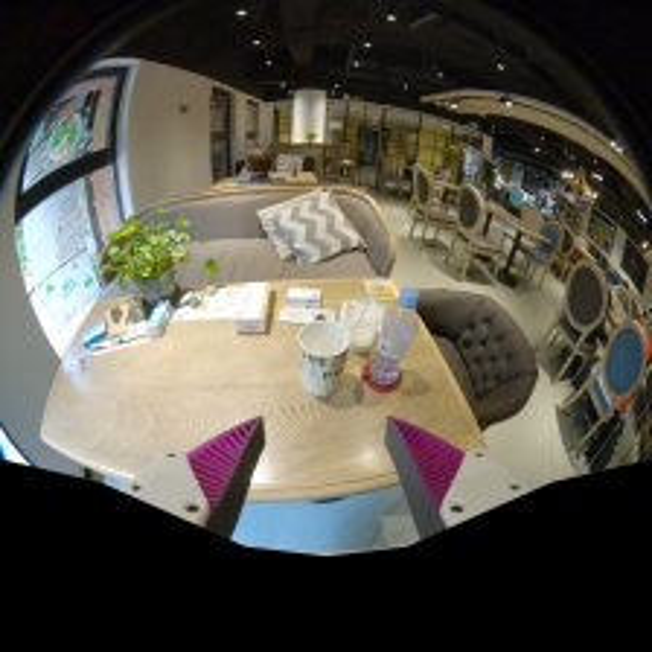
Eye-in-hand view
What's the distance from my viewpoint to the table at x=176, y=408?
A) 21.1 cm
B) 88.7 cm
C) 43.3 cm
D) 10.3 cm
C) 43.3 cm
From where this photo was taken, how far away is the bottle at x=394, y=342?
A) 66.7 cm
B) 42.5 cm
B) 42.5 cm
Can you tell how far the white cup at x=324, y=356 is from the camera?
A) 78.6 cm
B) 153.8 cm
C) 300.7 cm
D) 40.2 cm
D) 40.2 cm
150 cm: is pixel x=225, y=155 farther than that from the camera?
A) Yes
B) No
A) Yes
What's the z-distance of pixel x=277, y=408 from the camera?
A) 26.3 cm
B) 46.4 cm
B) 46.4 cm
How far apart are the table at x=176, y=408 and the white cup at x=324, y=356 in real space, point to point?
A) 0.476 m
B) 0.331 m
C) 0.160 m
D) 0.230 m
B) 0.331 m
